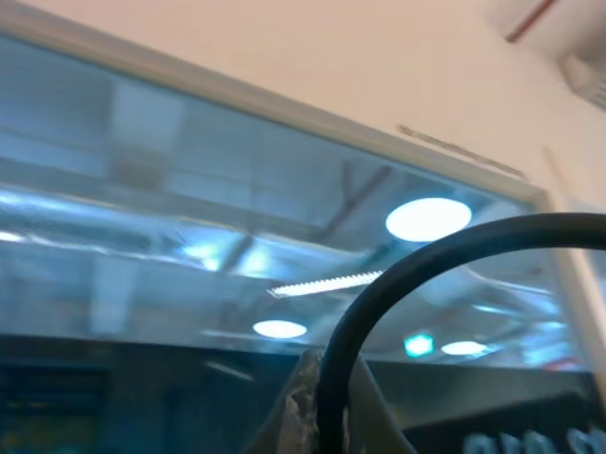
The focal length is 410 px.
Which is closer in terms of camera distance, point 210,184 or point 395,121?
point 210,184

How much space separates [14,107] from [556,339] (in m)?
1.238

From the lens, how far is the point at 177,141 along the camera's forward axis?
0.873 m

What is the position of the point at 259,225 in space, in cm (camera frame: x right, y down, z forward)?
(-9.8, -0.4, 96.5)

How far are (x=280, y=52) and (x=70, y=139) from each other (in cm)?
50.3

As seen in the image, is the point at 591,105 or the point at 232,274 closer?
the point at 232,274

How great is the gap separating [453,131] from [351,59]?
1.142 ft

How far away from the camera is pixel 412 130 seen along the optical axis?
104.0 cm

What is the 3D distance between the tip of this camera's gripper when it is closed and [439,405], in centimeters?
71.3

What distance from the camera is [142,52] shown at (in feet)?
2.632

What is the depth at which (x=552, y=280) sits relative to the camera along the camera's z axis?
1056 millimetres

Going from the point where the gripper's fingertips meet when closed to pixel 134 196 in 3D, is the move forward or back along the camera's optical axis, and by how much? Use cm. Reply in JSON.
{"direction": "forward", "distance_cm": 76.5}

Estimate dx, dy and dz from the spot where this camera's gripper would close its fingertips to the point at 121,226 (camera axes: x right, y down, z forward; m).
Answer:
(-0.368, -0.035, 0.760)

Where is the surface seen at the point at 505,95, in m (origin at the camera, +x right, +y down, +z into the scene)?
(0.732, -0.478, 1.415)

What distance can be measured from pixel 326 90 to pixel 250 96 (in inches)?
7.84

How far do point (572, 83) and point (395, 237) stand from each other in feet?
4.873

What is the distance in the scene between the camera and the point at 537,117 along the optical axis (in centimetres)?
142.8

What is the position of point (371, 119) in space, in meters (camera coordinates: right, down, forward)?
(0.170, -0.265, 0.997)

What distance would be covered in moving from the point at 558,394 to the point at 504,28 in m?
1.602

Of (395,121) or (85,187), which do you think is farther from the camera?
(395,121)

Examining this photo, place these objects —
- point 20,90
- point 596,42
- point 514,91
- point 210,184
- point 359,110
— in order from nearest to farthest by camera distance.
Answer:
1. point 20,90
2. point 210,184
3. point 359,110
4. point 514,91
5. point 596,42

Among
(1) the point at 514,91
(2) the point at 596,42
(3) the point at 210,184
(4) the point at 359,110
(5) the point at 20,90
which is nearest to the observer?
(5) the point at 20,90

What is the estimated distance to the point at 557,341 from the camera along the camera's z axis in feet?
3.107

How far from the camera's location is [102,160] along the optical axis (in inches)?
32.49

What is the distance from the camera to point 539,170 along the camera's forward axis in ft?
3.965

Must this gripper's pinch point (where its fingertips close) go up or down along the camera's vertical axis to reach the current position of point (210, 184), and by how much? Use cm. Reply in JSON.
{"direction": "up", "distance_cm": 12.6}

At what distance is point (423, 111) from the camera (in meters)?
1.116
